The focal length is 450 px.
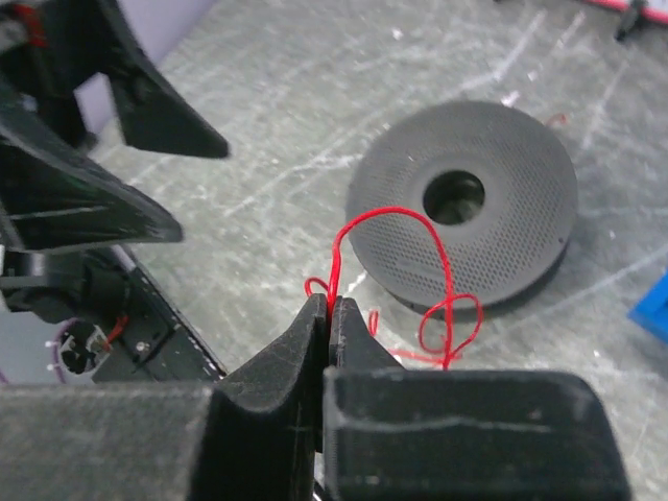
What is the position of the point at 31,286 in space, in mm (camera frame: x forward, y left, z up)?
(443, 290, -35)

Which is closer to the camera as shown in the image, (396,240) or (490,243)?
(490,243)

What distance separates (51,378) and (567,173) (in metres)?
0.63

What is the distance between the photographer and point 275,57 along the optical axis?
24.82 inches

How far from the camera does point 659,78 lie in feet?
1.40

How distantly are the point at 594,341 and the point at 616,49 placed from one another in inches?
11.95

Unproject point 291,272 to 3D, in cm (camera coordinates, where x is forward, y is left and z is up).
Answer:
(50.6, 4.7, -2.5)

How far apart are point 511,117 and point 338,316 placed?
0.35m

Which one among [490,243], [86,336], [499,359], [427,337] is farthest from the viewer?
[86,336]

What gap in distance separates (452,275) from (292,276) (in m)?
0.20

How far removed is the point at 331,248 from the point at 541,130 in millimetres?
238

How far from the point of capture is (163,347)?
1.755 ft

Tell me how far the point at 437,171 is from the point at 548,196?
97 mm

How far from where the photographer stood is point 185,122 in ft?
1.01

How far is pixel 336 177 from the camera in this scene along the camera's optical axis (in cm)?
52.6

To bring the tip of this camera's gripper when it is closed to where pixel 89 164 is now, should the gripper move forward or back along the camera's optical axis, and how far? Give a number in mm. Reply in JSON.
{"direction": "forward", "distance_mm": 75}

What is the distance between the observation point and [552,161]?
37.0 centimetres

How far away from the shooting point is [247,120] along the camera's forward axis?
1.998 feet

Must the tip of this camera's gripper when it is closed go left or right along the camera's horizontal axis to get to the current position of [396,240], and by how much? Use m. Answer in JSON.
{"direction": "right", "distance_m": 0.055}

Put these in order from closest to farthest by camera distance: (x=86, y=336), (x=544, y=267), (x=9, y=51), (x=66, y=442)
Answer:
(x=66, y=442)
(x=9, y=51)
(x=544, y=267)
(x=86, y=336)

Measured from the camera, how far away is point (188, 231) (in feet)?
1.91

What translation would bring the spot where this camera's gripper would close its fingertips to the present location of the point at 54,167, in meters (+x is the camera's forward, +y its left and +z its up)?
(0.070, 0.133, 0.058)

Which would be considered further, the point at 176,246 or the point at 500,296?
the point at 176,246

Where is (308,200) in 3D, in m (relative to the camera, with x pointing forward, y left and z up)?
(0.531, 0.029, 0.058)

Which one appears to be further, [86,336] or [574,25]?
[86,336]

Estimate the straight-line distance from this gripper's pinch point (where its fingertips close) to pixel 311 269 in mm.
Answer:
350

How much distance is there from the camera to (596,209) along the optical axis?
0.41 meters
